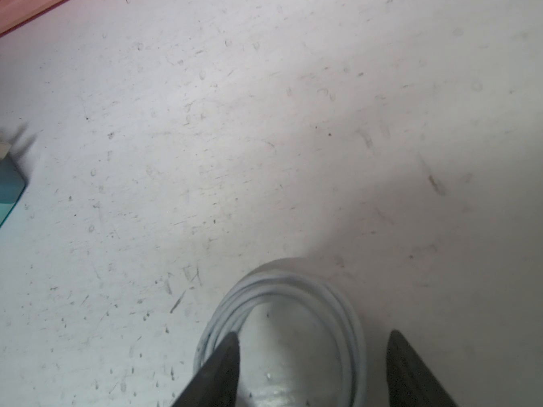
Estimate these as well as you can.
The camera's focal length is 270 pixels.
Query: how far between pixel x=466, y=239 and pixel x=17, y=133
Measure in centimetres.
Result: Approximately 26.3 cm
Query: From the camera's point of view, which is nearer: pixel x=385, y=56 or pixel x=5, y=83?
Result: Pixel x=385, y=56
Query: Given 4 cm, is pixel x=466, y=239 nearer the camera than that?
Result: No
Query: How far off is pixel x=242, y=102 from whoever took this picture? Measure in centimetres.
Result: Approximately 13.3 cm
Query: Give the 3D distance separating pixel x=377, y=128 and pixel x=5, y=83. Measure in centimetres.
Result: Approximately 25.4 cm
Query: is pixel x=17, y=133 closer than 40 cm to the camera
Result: Yes
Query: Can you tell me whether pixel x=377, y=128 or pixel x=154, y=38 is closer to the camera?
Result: Pixel x=377, y=128
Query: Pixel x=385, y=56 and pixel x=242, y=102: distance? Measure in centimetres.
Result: Approximately 6.8 cm
